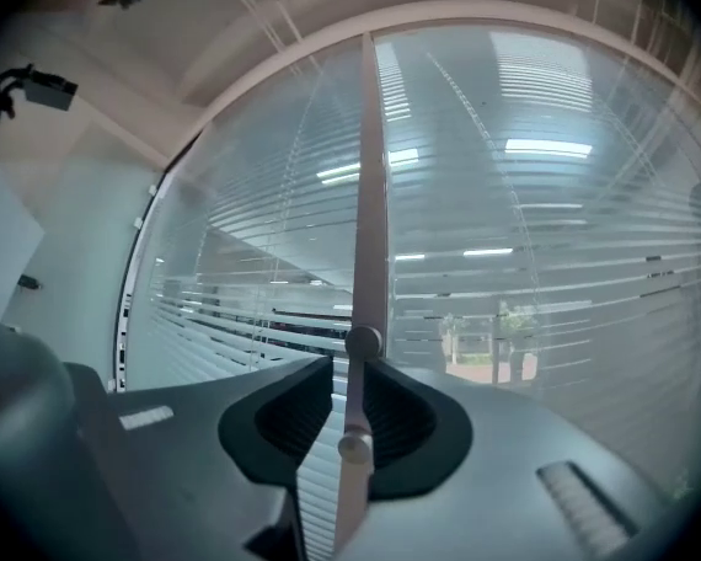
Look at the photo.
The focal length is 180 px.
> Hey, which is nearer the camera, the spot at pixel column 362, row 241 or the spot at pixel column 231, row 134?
The spot at pixel column 362, row 241
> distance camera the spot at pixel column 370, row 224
174 mm
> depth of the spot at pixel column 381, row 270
161 mm
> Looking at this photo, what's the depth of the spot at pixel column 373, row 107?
215 mm
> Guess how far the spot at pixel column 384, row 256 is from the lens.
163 mm
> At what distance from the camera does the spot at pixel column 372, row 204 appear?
178 mm
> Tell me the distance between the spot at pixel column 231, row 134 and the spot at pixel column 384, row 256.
824 mm
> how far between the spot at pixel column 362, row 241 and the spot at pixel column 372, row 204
42 mm
